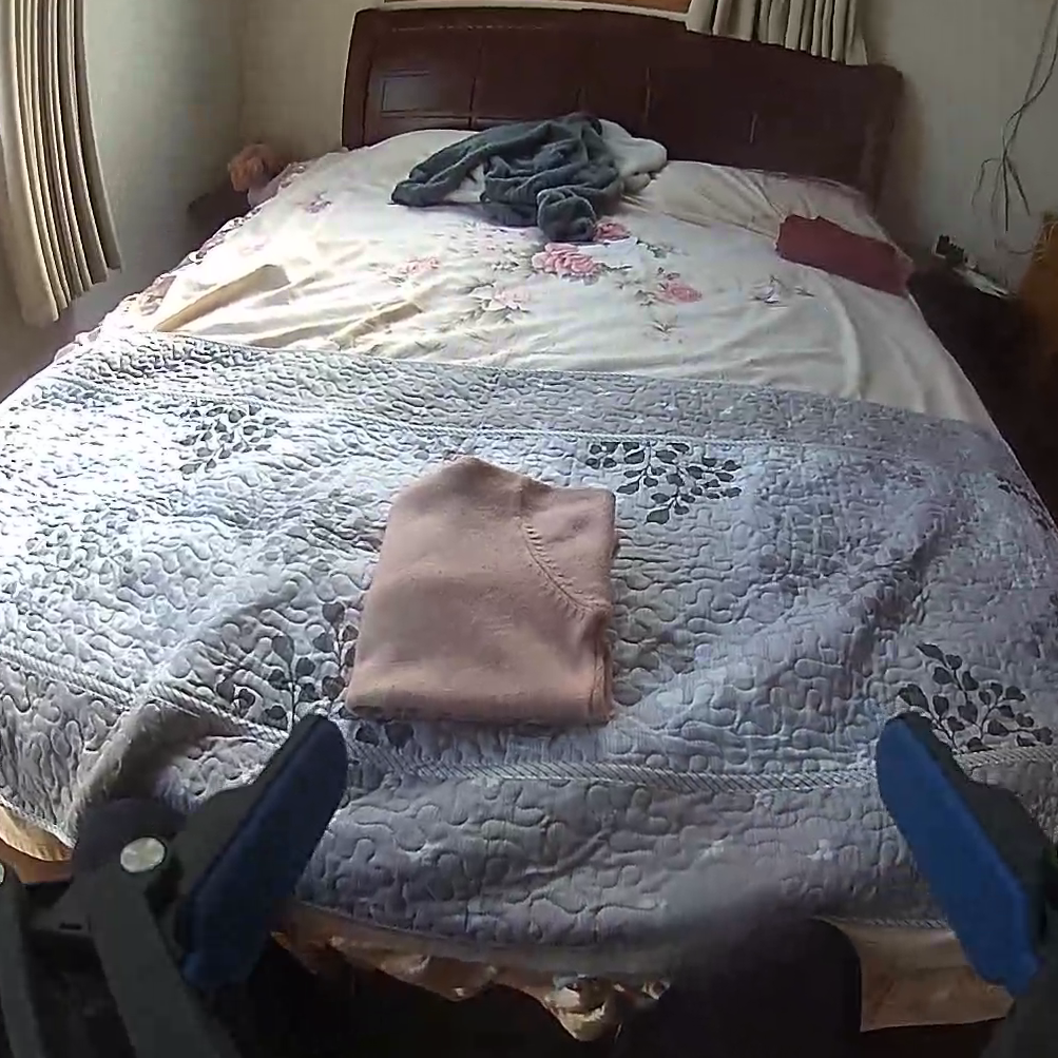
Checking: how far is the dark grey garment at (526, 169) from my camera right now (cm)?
approx. 141.6 centimeters
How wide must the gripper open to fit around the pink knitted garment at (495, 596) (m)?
approx. 0.217 meters
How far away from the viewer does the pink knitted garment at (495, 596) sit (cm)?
approx. 55.3 centimeters
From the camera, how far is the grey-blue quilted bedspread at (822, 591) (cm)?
approx. 65.2 centimeters
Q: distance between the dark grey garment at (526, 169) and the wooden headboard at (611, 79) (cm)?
approx. 60.1 centimeters
